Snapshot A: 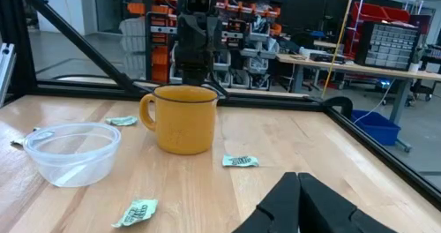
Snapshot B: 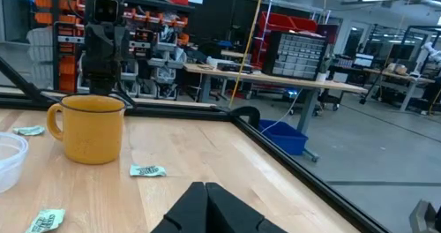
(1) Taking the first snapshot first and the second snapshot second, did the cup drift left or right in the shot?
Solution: left
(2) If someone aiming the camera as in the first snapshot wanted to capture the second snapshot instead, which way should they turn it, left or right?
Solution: right
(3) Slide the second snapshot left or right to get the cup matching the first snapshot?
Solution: right
